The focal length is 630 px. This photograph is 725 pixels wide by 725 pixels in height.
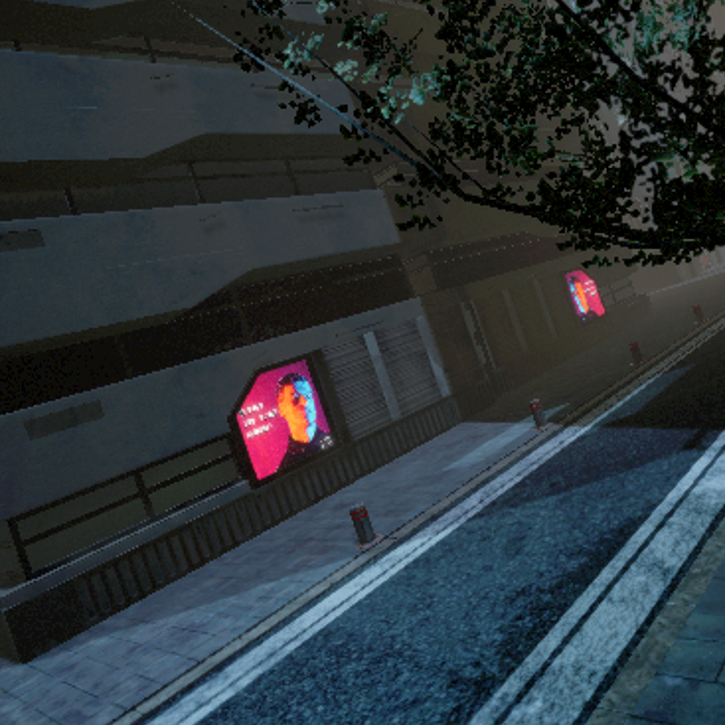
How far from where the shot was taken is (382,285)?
1766cm

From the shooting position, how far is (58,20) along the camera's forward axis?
12.5m

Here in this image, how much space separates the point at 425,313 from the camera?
16.6 m

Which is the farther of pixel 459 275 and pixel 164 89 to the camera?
pixel 459 275

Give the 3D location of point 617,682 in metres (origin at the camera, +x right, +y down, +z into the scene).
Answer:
(1.75, 2.18, 4.26)

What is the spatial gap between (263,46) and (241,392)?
31.6 ft

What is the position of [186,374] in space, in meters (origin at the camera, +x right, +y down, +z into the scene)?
(-3.19, 0.19, 12.16)

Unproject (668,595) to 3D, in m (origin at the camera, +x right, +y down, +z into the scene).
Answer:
(2.56, 1.93, 5.11)

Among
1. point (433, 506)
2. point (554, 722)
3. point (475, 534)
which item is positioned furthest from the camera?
point (433, 506)

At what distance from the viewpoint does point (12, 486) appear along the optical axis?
33.2ft

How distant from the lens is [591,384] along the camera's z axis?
1529cm

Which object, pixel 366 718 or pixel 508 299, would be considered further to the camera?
pixel 508 299

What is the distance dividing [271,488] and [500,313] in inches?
389

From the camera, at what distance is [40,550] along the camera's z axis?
414 inches

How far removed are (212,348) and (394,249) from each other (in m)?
6.02

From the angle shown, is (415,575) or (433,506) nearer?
(415,575)

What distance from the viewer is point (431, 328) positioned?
16509 mm

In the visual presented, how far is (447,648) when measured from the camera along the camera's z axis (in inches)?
222

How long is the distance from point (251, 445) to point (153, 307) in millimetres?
3197

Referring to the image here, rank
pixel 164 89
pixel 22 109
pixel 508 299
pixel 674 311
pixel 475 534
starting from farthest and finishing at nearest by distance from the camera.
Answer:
pixel 674 311 > pixel 508 299 > pixel 164 89 > pixel 22 109 > pixel 475 534

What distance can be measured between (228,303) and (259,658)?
9.00 metres

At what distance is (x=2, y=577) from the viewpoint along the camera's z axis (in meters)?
11.4

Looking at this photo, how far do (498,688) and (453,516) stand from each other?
4.46 meters
